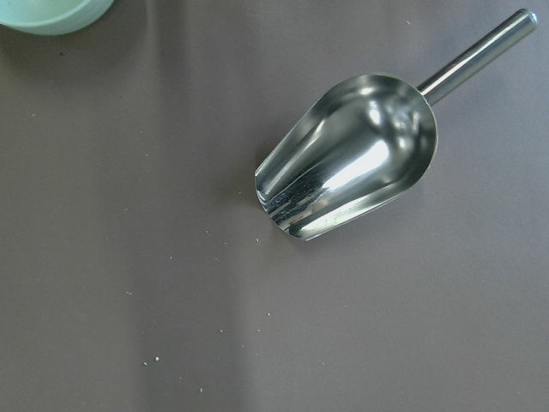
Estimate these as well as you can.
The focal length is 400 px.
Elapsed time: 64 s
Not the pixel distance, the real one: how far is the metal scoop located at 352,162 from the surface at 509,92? 15.1 centimetres
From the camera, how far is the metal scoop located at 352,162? 30.7 centimetres
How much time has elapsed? 64 seconds have elapsed.
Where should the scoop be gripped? By its straight handle.
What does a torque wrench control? How tightly a bolt is turned.
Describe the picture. A shiny metal scoop lies on a greyish-brown surface scattered with tiny crumbs, with the edge of a pale green container at the top left.
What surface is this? It is a plain, dark greyish-brown surface with some small pale crumbs on it.
